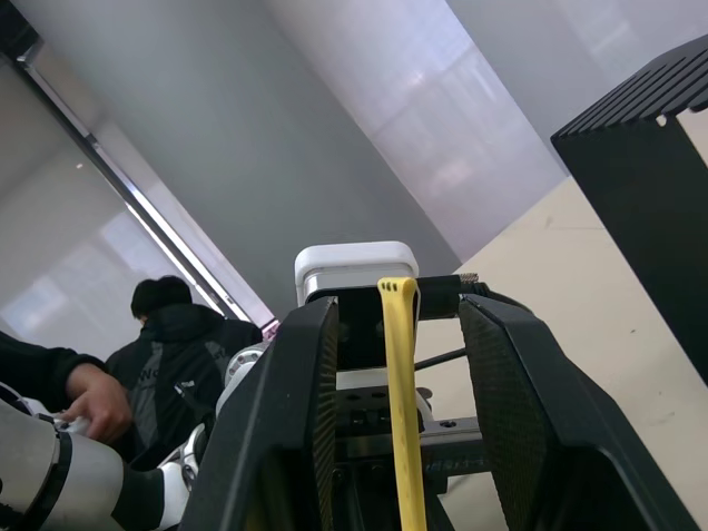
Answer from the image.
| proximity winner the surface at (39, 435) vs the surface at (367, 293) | surface at (367, 293) |
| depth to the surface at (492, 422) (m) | 0.081 |
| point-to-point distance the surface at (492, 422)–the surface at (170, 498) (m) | 0.331 |
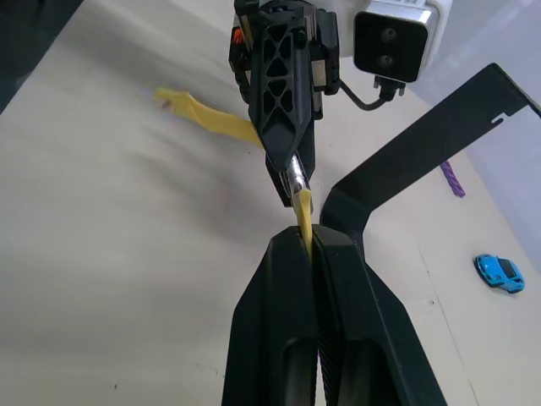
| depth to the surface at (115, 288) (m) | 0.167 |
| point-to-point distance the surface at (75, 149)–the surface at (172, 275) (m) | 0.095 |
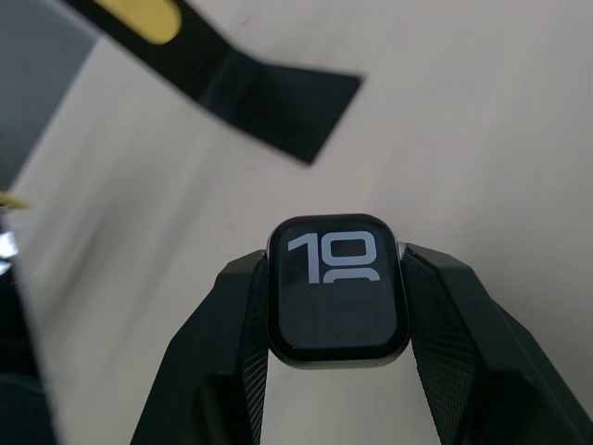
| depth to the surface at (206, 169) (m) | 0.267 |
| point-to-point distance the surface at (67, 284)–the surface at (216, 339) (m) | 0.355 |
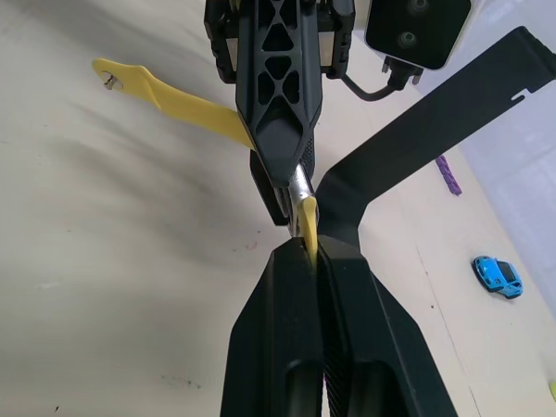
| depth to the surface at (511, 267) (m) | 0.485 |
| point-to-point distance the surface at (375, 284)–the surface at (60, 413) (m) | 0.114 |
